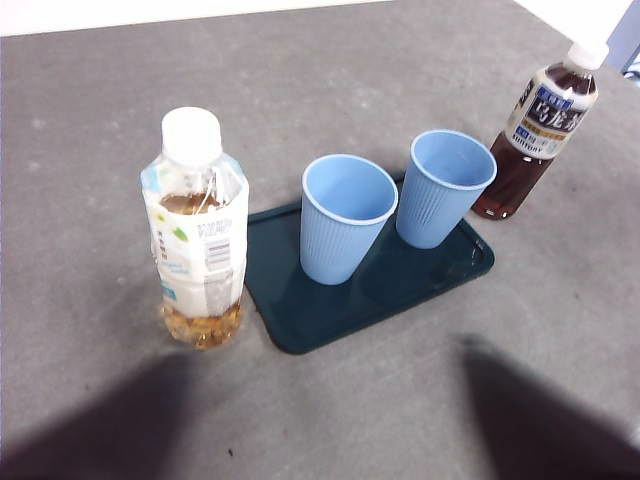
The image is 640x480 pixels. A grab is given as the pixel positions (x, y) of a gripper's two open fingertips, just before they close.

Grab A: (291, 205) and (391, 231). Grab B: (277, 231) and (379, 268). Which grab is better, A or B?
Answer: A

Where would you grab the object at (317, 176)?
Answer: [[295, 195], [392, 224]]

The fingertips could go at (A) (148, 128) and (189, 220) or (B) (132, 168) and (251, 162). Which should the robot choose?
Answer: A

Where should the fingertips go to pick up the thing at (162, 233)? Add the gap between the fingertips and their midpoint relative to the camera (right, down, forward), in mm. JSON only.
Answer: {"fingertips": [[149, 150], [252, 159]], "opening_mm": 60, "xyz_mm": [-76, -52, 276]}

